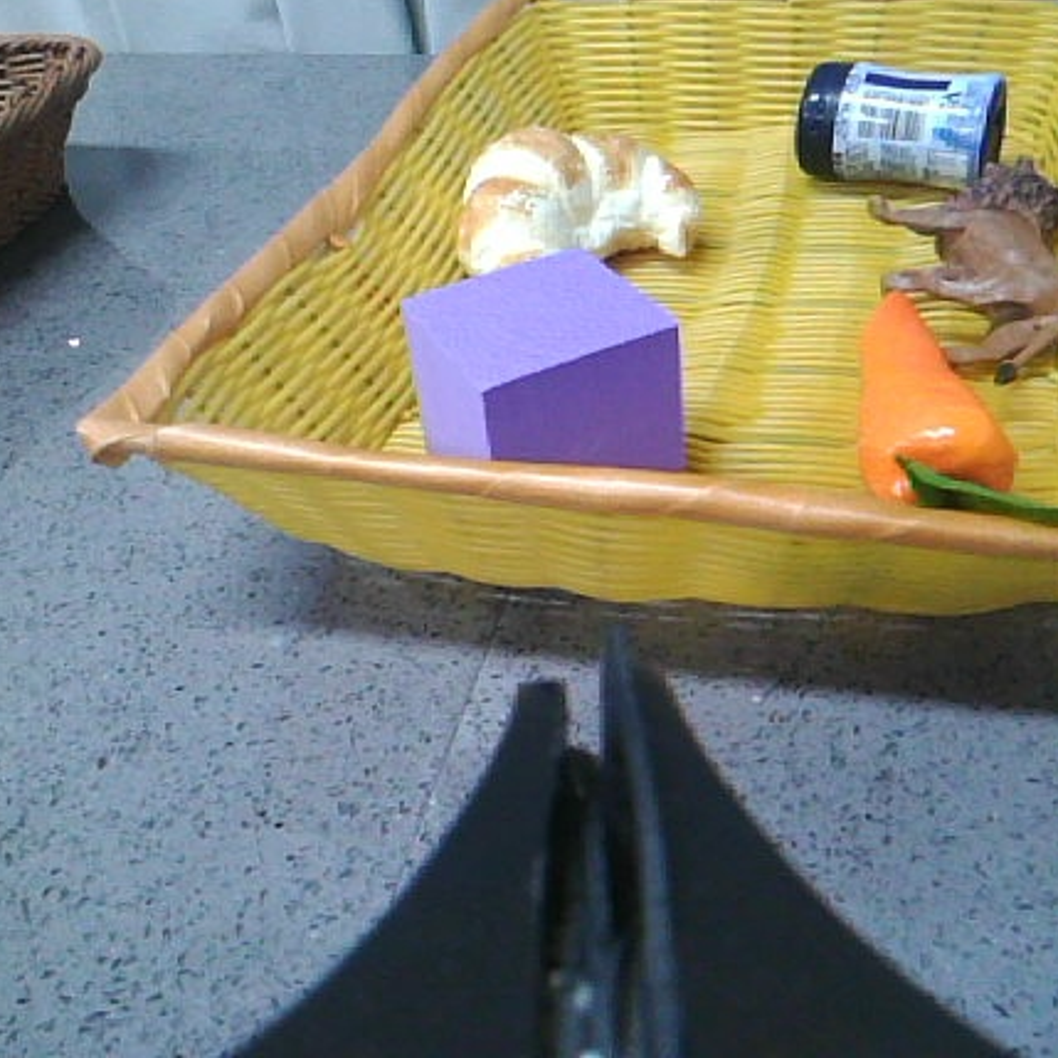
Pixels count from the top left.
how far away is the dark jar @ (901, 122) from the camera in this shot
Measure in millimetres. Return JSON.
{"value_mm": 493}
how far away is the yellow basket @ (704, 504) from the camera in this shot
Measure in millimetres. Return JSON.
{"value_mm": 269}
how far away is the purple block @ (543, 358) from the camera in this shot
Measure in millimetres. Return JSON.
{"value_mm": 318}
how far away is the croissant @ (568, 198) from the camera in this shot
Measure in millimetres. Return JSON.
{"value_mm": 460}
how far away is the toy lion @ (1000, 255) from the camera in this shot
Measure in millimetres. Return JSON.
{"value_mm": 424}
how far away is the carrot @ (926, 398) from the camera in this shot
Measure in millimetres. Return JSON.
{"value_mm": 330}
